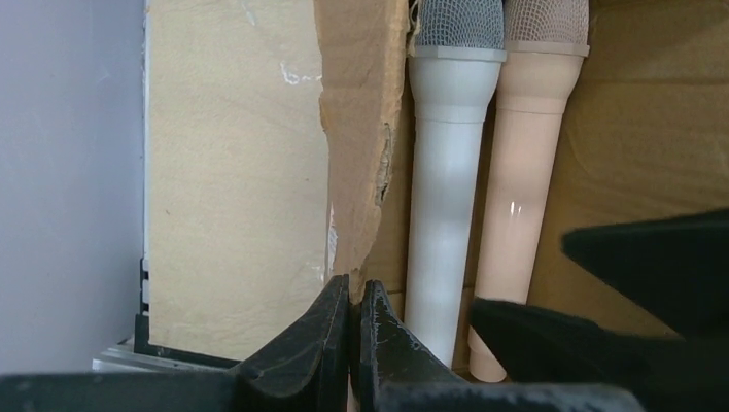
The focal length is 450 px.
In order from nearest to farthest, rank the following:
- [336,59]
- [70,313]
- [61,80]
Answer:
[336,59]
[61,80]
[70,313]

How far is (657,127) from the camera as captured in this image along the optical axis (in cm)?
20.3

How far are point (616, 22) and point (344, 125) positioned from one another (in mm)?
166

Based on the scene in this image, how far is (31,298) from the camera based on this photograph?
31.7cm

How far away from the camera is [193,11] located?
0.323m

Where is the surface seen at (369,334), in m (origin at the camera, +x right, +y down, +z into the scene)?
(0.001, 0.027, 0.093)

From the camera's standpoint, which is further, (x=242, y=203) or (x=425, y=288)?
(x=242, y=203)

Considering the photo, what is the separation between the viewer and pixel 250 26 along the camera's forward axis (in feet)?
1.041

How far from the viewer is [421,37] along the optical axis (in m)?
0.205

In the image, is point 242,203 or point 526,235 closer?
point 526,235

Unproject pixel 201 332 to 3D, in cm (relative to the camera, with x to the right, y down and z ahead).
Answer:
(-13.5, 10.5, 37.1)

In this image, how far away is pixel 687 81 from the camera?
0.622 feet

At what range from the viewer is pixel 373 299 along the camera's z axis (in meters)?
0.116

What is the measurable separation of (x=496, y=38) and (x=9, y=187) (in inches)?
12.13

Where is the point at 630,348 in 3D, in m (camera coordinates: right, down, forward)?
(0.064, 0.034, 0.103)

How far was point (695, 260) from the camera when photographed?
13.8 centimetres

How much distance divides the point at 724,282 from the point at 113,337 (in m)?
0.435

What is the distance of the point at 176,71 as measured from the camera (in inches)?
13.13

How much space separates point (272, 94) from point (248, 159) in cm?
5.1

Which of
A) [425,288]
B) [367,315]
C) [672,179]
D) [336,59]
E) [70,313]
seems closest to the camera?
[367,315]

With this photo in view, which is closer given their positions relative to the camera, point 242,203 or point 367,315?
point 367,315

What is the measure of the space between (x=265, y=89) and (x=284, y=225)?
0.101 meters

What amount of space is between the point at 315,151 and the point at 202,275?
0.139 metres
